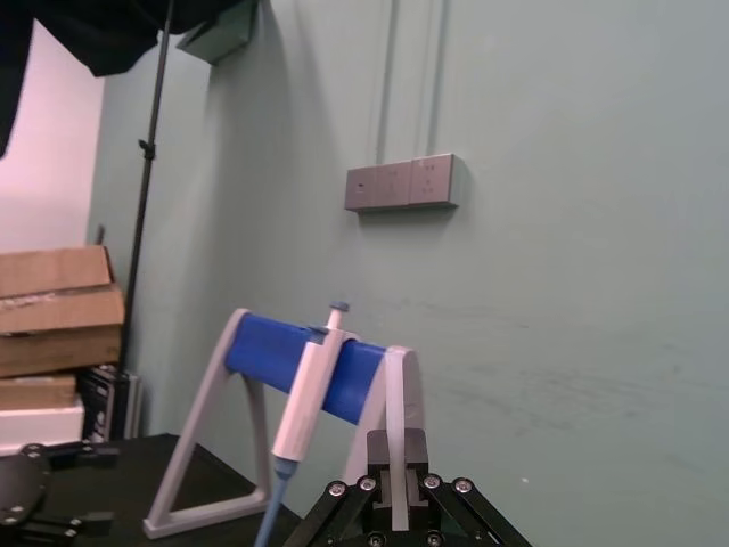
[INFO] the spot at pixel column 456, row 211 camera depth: 81.1 cm
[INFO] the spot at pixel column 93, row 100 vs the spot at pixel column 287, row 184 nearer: the spot at pixel column 287, row 184
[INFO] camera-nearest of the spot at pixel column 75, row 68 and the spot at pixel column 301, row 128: the spot at pixel column 301, row 128
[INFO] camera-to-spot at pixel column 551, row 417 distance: 66.2 cm
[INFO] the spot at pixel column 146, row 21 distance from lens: 112.1 cm
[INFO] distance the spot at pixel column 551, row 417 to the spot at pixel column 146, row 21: 128.1 cm
